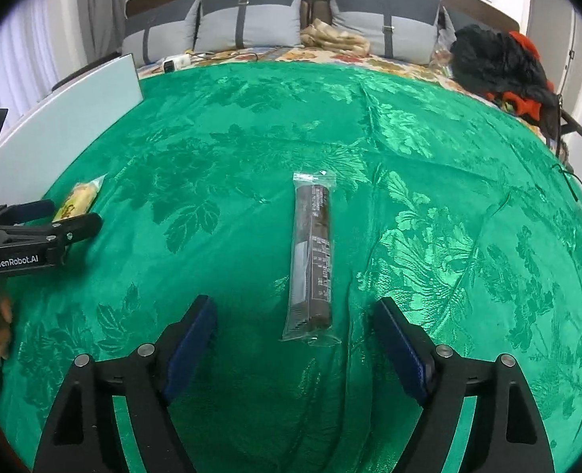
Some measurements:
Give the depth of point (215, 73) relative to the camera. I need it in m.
Roughly 0.397 m.
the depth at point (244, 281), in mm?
Roughly 131 mm.
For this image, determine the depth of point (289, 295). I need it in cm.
Roughly 12.3 cm.
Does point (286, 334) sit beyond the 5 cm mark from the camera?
Yes.
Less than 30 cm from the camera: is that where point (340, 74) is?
No.
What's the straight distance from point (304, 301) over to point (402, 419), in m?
Roughly 0.078 m.
